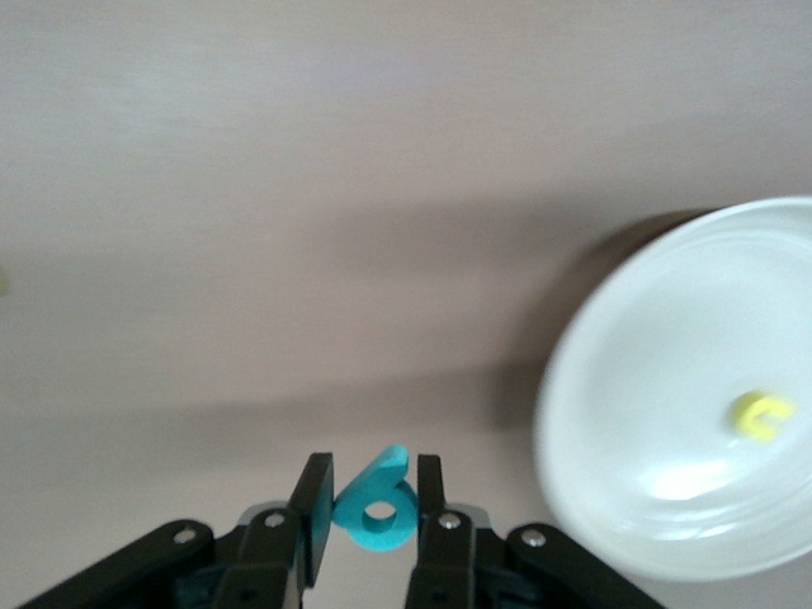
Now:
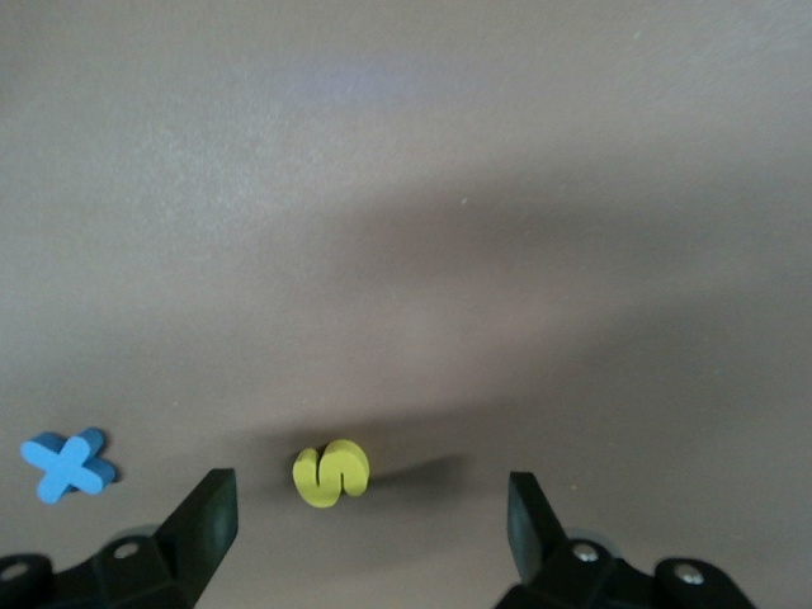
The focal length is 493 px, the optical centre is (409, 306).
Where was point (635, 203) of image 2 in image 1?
[185, 93]
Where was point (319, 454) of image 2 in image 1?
out of view
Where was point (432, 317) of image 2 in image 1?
[25, 161]
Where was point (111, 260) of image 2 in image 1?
out of view
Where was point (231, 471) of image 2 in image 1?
on the gripper
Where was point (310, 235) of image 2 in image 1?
out of view
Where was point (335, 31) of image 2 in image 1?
out of view
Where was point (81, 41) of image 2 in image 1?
out of view
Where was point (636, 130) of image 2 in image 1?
[183, 33]
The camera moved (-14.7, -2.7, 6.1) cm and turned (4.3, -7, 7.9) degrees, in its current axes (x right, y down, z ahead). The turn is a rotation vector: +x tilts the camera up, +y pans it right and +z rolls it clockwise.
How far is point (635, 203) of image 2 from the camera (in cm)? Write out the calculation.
Same point in image 1: (185, 93)
Lens distortion: small
With the camera's turn undone = (185, 93) rotated by (-4.3, 7, -7.9) degrees = (236, 171)
Parallax in x = 236 − 635 = -399 px
Pixels from centre = 236 − 409 = -173 px
Depth = (focal length × move right − pixels from centre × move ahead) ÷ parallax = (493 × (-14.7) − (-173) × 6.1) ÷ (-399) = (-7247.1 − (-1055.3)) ÷ (-399) = -6191.8 ÷ (-399) = 15.5 cm
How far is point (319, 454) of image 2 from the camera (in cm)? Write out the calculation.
Same point in image 1: out of view, so can't triangulate
Depth by eye ≈ 17.4 cm
